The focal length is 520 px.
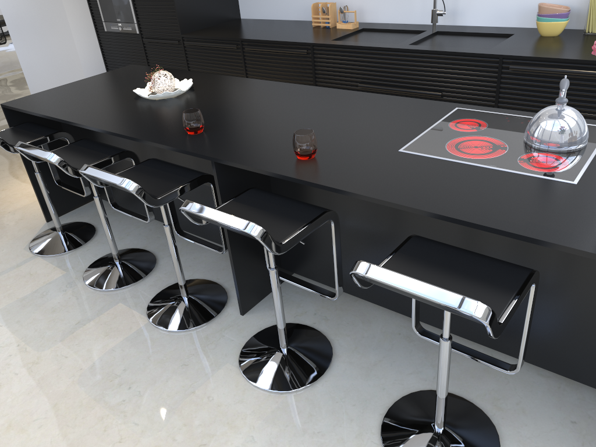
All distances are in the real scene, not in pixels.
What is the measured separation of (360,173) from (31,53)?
580 centimetres

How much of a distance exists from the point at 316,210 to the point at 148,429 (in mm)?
1090

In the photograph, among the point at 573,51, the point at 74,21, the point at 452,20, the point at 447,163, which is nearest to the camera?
the point at 447,163

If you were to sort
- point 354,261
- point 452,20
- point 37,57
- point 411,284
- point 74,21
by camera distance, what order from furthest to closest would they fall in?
1. point 37,57
2. point 74,21
3. point 452,20
4. point 354,261
5. point 411,284

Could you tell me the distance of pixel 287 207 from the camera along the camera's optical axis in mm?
1949

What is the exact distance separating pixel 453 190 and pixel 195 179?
3.62ft

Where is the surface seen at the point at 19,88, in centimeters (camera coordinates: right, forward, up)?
(-392, 727, 191)

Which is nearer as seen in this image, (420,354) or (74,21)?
(420,354)

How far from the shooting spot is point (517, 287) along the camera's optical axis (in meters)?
1.43

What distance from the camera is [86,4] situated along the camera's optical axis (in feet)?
17.9

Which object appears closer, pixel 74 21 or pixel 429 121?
pixel 429 121

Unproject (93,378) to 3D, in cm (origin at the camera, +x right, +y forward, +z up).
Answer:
(-91, 230, -69)

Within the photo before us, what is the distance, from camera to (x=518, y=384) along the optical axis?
6.75 ft

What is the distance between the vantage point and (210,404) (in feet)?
6.93

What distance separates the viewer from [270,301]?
2.65 metres

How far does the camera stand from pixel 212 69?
4.77 meters

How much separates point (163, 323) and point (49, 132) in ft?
4.48

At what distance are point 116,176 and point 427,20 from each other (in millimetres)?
3094

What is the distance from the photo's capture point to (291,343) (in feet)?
7.49

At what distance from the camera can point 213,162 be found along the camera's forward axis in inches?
84.8

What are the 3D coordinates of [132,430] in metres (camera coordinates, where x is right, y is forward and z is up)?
(-0.65, 2.04, -0.82)

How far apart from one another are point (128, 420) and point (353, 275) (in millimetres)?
1243

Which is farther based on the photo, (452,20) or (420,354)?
(452,20)
